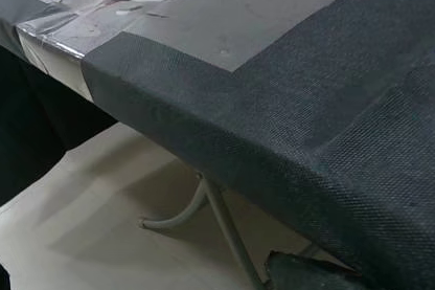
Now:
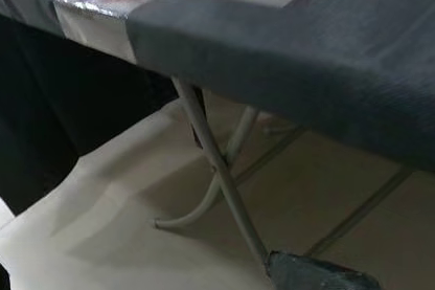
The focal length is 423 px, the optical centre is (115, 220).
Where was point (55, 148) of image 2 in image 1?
[43, 144]
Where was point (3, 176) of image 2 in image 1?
out of view
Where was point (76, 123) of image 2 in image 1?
[64, 120]
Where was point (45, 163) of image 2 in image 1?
[32, 160]
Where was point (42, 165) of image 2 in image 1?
[29, 162]
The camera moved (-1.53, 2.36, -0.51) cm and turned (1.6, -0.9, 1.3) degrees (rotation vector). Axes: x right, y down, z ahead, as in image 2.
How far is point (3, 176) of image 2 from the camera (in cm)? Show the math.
Same point in image 1: out of view, so can't triangulate
Depth by eye ≈ 91.1 cm
